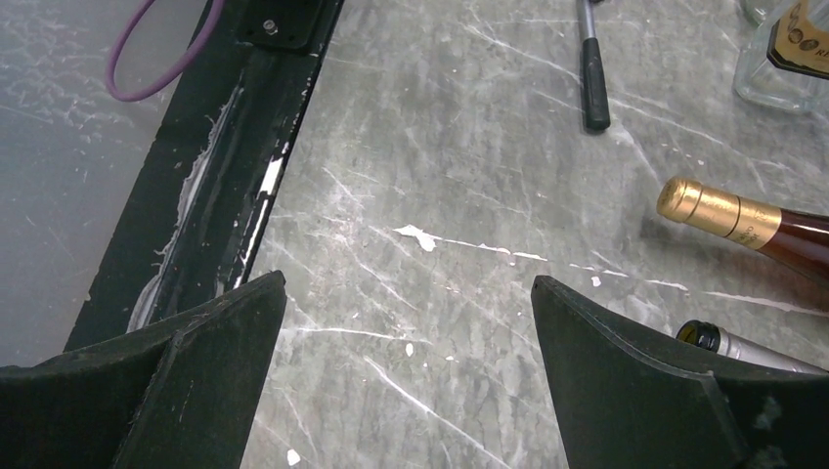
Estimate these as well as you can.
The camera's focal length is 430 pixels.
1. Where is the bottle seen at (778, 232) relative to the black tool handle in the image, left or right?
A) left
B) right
B)
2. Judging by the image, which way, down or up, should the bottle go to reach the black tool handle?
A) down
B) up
B)
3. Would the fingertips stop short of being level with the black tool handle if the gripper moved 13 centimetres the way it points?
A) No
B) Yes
B)
